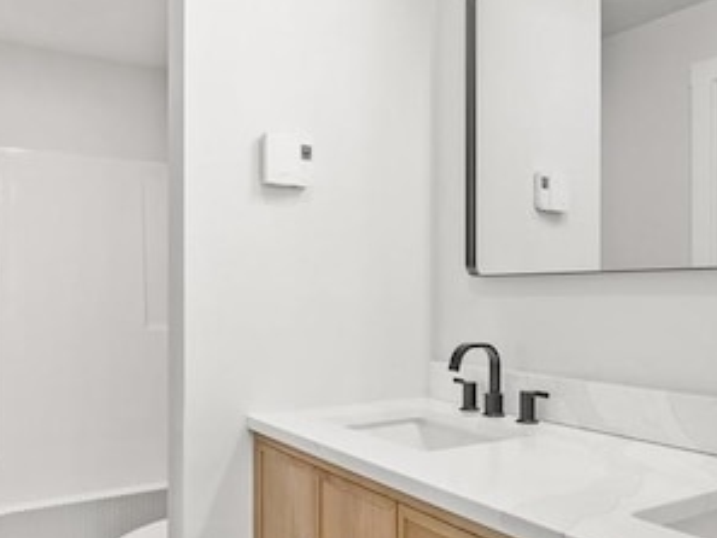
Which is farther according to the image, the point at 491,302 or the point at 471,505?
the point at 491,302

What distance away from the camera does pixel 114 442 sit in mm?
3381

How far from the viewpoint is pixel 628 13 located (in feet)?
5.32

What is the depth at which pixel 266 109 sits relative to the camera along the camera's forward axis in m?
1.88

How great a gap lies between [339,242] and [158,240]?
1800 millimetres

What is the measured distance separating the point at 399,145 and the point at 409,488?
111 cm

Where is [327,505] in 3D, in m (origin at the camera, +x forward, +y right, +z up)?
(1.51, -0.06, -0.48)

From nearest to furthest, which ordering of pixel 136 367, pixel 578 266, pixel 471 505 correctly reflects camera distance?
pixel 471 505 → pixel 578 266 → pixel 136 367

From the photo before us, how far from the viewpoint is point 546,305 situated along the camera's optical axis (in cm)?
179

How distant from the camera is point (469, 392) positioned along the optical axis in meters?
1.89

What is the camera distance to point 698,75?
4.88 feet

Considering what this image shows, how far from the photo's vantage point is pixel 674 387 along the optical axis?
1.48m

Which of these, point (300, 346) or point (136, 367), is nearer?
point (300, 346)

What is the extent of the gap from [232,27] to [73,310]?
197cm

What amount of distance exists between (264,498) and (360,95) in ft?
3.46

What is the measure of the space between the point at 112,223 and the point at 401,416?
209 cm

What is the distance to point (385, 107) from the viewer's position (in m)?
2.08

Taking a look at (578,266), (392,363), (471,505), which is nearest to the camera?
(471,505)

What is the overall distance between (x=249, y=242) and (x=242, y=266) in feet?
0.20

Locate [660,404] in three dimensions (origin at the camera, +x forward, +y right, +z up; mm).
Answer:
(1477, 602, -270)

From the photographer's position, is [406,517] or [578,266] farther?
[578,266]

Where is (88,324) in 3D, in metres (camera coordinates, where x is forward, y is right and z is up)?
(3.41, -1.19, -0.25)

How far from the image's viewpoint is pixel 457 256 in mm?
2071
